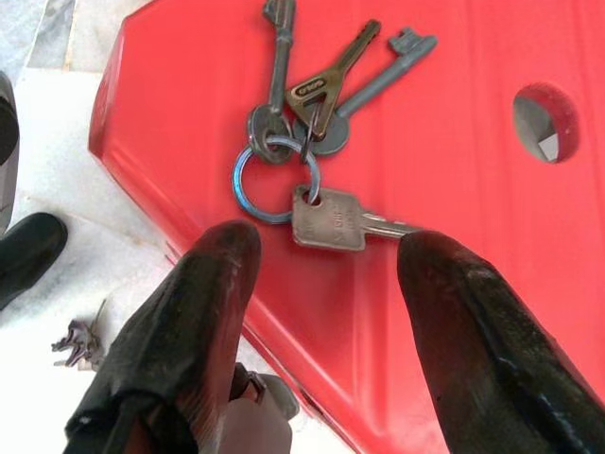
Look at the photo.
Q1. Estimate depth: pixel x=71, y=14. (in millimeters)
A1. 598 mm

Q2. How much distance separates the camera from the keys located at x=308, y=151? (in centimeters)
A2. 12.2 cm

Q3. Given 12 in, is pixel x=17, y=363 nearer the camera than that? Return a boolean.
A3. False

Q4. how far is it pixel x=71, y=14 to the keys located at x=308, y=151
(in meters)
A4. 0.671 m

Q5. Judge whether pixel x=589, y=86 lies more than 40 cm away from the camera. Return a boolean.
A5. False

